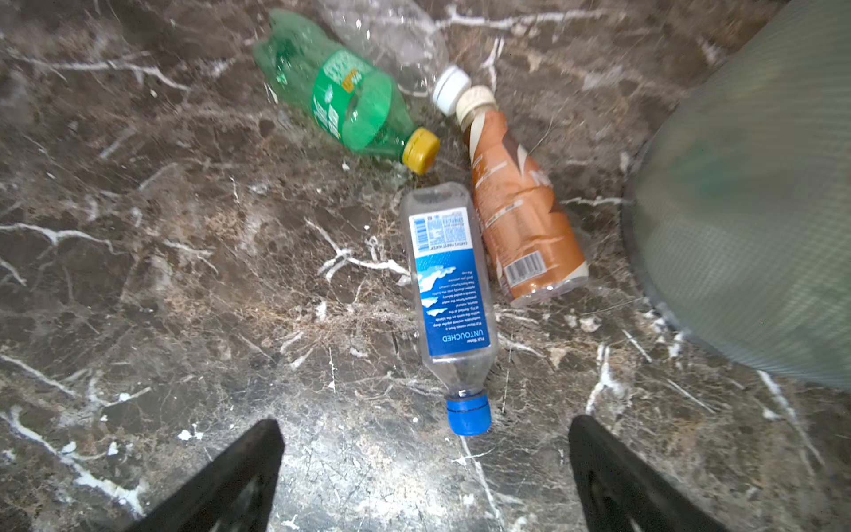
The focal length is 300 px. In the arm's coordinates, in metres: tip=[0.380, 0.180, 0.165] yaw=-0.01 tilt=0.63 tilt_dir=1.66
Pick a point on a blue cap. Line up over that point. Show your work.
Blue cap: pixel (468, 411)
Going straight down, the gripper lands at: (432, 372)
Gap right in the picture ≈ 0.023 m
Gap up in the picture ≈ -0.024 m
Picture right, in the arm's axes = (cos(yaw), sin(yaw)) = (cos(-0.01), sin(-0.01)) = (1.000, -0.010)
Picture up, in the arm's axes = (-sin(yaw), cos(yaw)) = (0.010, 1.000)
Move = gap right * picture right + gap up * picture up = 0.023 * (1.000, -0.010) + (-0.024) * (0.010, 1.000) = (0.023, -0.024) m
Goal = tip + move = (0.380, 0.180) + (0.023, -0.024) = (0.403, 0.156) m
Distance to move = sqrt(0.023^2 + (-0.024)^2) = 0.033 m
Lined up to begin with (within 0.02 m)? 0.033 >= 0.02, so no
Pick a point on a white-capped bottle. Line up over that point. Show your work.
White-capped bottle: pixel (388, 30)
Going straight down, the gripper lands at: (432, 372)
Gap right in the picture ≈ -0.035 m
Gap up in the picture ≈ 0.251 m
Picture right, in the arm's axes = (cos(yaw), sin(yaw)) = (cos(-0.01), sin(-0.01)) = (1.000, -0.010)
Picture up, in the arm's axes = (-sin(yaw), cos(yaw)) = (0.010, 1.000)
Move = gap right * picture right + gap up * picture up = -0.035 * (1.000, -0.010) + 0.251 * (0.010, 1.000) = (-0.032, 0.251) m
Goal = tip + move = (0.380, 0.180) + (-0.032, 0.251) = (0.348, 0.431) m
Distance to move = sqrt((-0.032)^2 + 0.251^2) = 0.253 m
Lined up to begin with (within 0.02 m)? 0.253 >= 0.02, so no
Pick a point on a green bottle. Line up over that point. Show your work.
Green bottle: pixel (320, 78)
Going straight down, the gripper lands at: (432, 372)
Gap right in the picture ≈ -0.080 m
Gap up in the picture ≈ 0.194 m
Picture right, in the arm's axes = (cos(yaw), sin(yaw)) = (cos(-0.01), sin(-0.01)) = (1.000, -0.010)
Picture up, in the arm's axes = (-sin(yaw), cos(yaw)) = (0.010, 1.000)
Move = gap right * picture right + gap up * picture up = -0.080 * (1.000, -0.010) + 0.194 * (0.010, 1.000) = (-0.078, 0.195) m
Goal = tip + move = (0.380, 0.180) + (-0.078, 0.195) = (0.302, 0.375) m
Distance to move = sqrt((-0.078)^2 + 0.195^2) = 0.210 m
Lined up to begin with (within 0.02 m)? 0.210 >= 0.02, so no
